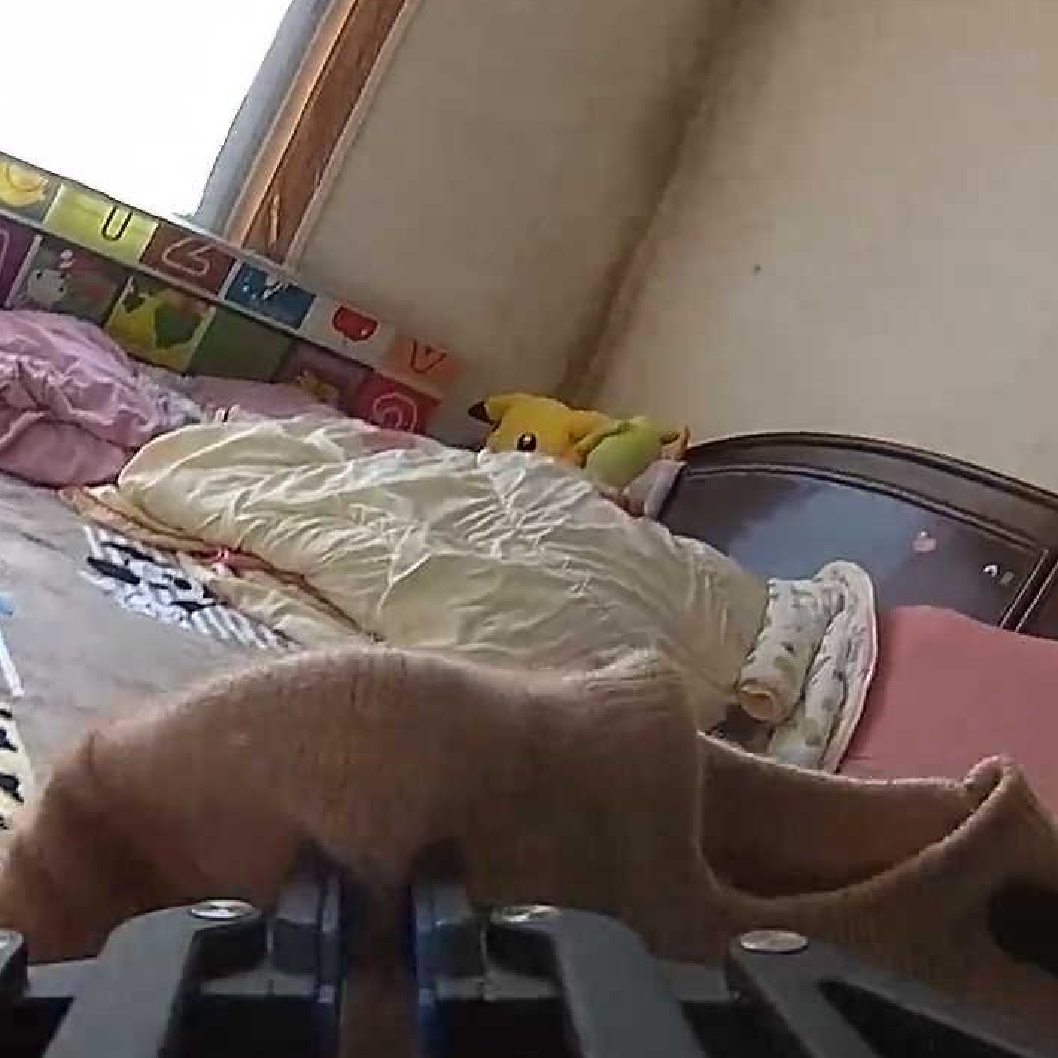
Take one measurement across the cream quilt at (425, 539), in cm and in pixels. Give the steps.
Physical size ≈ 97.7 cm
Edges: (138, 454), (868, 670)
Apparent size = √((868 − 138)² + (670 − 454)²) = 761 px
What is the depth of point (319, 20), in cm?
188.5
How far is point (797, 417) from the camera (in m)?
1.794
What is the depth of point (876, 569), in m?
1.484
